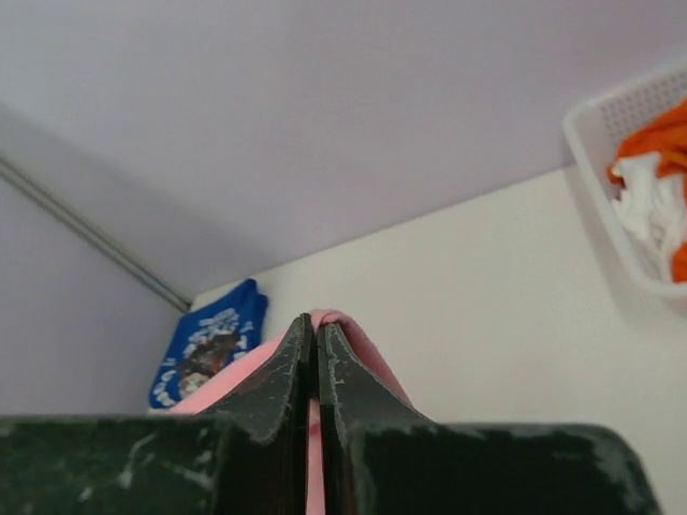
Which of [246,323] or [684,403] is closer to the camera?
[684,403]

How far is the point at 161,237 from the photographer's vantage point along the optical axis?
1000 mm

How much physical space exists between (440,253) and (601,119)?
0.30 meters

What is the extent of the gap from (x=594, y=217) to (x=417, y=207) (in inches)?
11.48

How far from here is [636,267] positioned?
46.1 cm

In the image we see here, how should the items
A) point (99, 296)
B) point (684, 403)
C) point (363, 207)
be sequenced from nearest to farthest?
point (684, 403), point (363, 207), point (99, 296)

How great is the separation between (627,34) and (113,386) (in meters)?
1.08

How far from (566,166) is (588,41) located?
197mm

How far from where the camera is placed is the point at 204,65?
2.267 ft

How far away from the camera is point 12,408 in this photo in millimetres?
795

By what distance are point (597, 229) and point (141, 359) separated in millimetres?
940

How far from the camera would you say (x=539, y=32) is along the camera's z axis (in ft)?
1.97

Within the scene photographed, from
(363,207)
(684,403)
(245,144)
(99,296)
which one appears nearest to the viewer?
(684,403)

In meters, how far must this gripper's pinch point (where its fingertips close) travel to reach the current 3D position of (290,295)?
0.79

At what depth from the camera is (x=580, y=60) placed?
62.1cm

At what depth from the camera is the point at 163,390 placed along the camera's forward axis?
89.7cm

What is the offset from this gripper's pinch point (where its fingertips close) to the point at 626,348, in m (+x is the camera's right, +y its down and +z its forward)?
(0.322, 0.079, 0.371)

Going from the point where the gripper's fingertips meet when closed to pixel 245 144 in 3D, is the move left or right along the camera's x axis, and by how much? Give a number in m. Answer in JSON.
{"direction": "left", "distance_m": 0.160}

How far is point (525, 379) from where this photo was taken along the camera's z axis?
1.833ft

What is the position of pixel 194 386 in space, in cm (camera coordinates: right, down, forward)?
(-27.6, 24.0, 84.8)

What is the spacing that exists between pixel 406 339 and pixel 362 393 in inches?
24.69

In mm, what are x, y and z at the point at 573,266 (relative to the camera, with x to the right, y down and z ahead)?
(305, 12, 622)

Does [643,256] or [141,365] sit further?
[141,365]

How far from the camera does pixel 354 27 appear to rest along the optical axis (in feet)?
2.05

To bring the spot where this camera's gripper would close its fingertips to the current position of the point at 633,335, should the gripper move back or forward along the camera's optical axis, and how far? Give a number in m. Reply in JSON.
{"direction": "forward", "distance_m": 0.375}

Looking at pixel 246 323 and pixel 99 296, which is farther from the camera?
pixel 99 296

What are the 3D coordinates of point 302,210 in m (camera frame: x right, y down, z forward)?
(-0.080, -0.089, 0.888)
